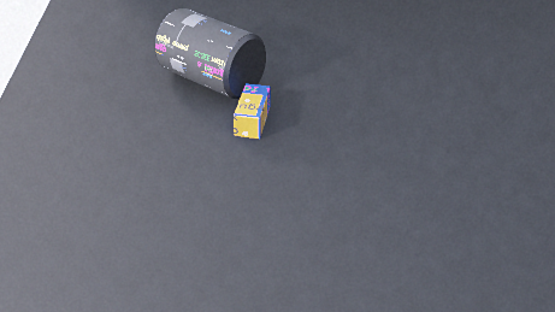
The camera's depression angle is 37°.
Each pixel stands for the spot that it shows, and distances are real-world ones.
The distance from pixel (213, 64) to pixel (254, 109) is 7.0 centimetres.
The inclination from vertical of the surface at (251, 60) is 0°.
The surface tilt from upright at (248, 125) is 0°.
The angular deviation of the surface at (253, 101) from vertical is 90°.
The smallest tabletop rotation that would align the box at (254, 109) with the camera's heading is 8°.
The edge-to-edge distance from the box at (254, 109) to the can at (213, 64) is 0.6 centimetres.
